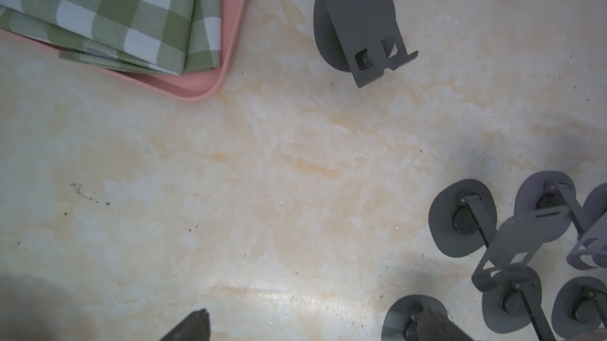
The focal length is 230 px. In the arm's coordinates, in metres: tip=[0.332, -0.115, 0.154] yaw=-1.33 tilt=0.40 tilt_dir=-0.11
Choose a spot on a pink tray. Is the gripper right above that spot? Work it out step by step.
Pink tray: pixel (194, 87)
Going straight down, the gripper lands at: (289, 228)
Offset right in the picture ≈ -0.085 m
Offset up in the picture ≈ 0.128 m
Picture right, in the arm's axes = (cos(yaw), sin(yaw)) = (cos(-1.33), sin(-1.33)) = (0.238, -0.971)
Picture up, in the arm's axes = (-sin(yaw), cos(yaw)) = (0.971, 0.238)
Move = offset right × picture right + offset up × picture up = -0.085 × (0.238, -0.971) + 0.128 × (0.971, 0.238) = (0.104, 0.113) m
Target = tip + move = (0.332, -0.115) + (0.104, 0.113) = (0.436, -0.002) m
Length of the move = √(0.104² + 0.113²) = 0.154 m
Lined up (within 0.02 m)? 0.154 ≥ 0.02, so no
